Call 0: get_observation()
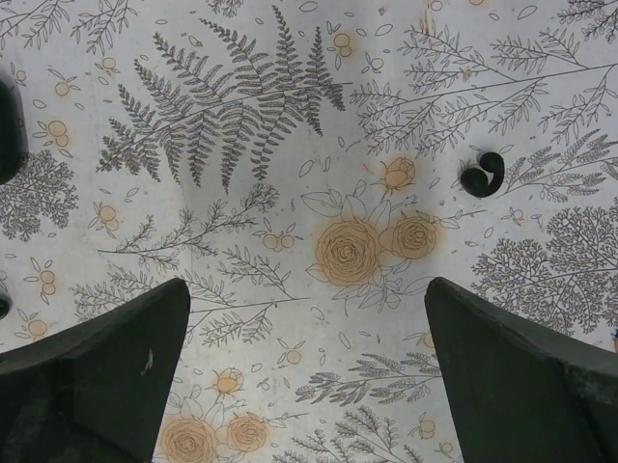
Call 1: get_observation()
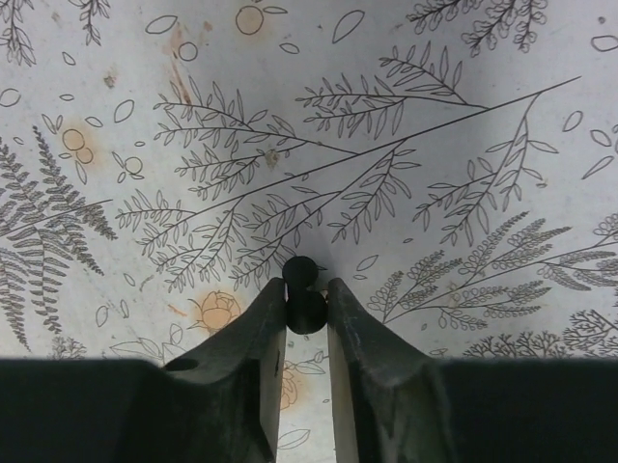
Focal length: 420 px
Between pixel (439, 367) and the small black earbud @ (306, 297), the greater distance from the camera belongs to the small black earbud @ (306, 297).
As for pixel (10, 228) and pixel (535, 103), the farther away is pixel (10, 228).
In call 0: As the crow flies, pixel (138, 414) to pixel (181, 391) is seven inches.
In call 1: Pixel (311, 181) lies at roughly six inches from the camera.
